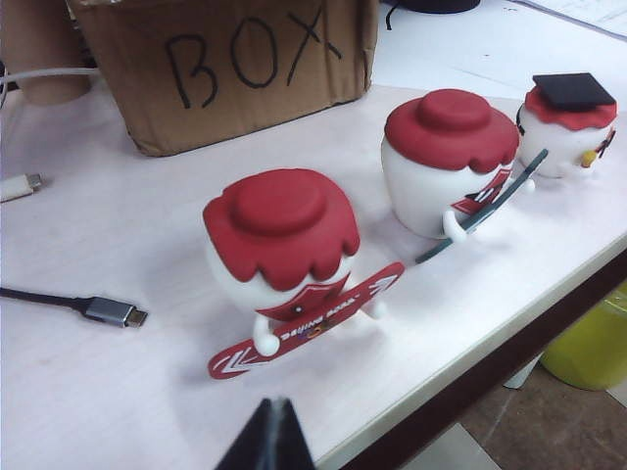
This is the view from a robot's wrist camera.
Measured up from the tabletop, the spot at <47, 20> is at 65 millimetres.
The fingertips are 93 millimetres off the tabletop.
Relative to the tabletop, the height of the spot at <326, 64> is 39 millimetres.
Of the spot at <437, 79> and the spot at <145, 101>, the spot at <145, 101> is higher.
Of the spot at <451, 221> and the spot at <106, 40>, the spot at <451, 221> is lower.
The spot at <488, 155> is 64 millimetres above the tabletop.
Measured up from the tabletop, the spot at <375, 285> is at 32 millimetres.
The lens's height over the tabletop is 187 millimetres.
